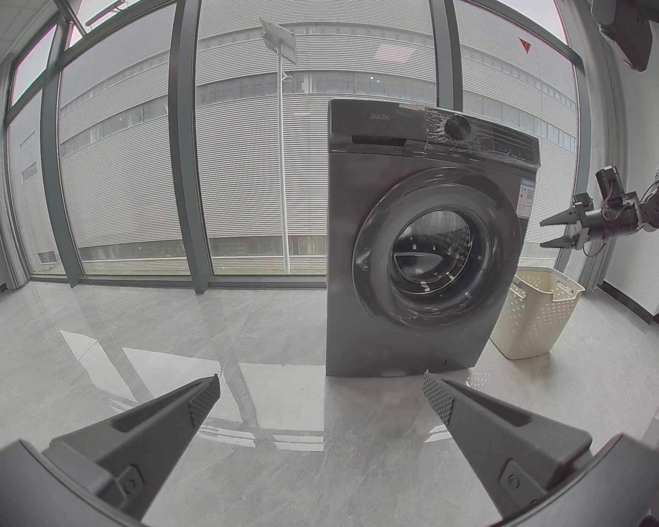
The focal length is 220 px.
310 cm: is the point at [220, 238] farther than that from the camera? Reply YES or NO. NO
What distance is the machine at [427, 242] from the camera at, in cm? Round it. roughly 57 cm
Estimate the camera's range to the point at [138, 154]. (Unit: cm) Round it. roughly 100 cm
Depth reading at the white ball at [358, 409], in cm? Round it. I can't answer that: there isn't a white ball in the photo.
